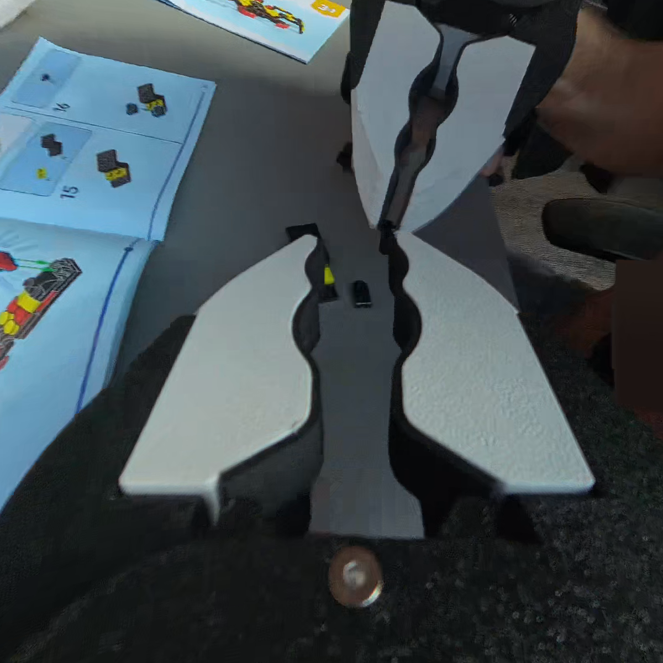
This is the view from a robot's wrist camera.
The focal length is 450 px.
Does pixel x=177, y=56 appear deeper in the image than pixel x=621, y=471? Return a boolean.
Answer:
True
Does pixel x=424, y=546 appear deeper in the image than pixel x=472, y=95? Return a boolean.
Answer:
False
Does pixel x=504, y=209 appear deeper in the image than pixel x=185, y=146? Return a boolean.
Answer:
True
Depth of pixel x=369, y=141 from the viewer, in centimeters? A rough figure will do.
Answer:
Roughly 16 cm.
